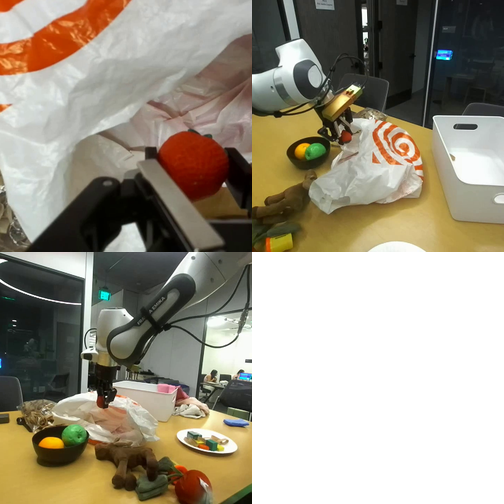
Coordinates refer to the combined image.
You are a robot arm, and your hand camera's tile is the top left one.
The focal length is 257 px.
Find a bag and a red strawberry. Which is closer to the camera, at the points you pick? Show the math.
Bag: pixel (220, 115), depth ≈ 26.5 cm
Red strawberry: pixel (194, 168), depth ≈ 13.5 cm
Comparison: 13.5 < 26.5
Closer: red strawberry
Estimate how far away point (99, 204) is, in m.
0.100
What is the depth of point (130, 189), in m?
0.120
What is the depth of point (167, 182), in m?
0.110
